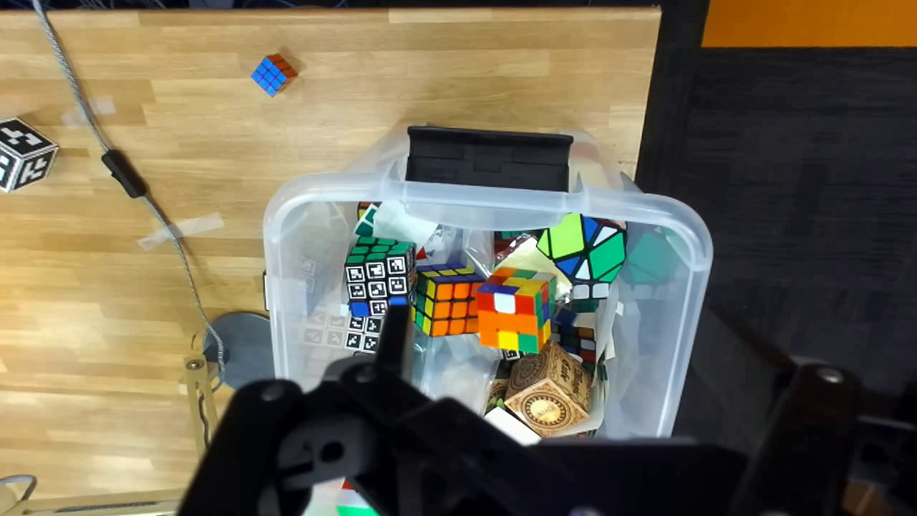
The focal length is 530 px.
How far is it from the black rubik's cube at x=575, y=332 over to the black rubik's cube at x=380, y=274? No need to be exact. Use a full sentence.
As the crow flies, the black rubik's cube at x=575, y=332 to the black rubik's cube at x=380, y=274 is 0.24m.
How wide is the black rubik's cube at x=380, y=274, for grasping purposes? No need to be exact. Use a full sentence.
From the image, the width of the black rubik's cube at x=380, y=274 is estimated at 0.06m.
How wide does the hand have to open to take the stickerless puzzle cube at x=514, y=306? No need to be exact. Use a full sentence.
To grasp the stickerless puzzle cube at x=514, y=306, the gripper must open about 0.07m.
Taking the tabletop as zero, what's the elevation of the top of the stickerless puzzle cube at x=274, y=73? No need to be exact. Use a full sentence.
Measured up from the tabletop, the highest point of the stickerless puzzle cube at x=274, y=73 is at 0.03m.
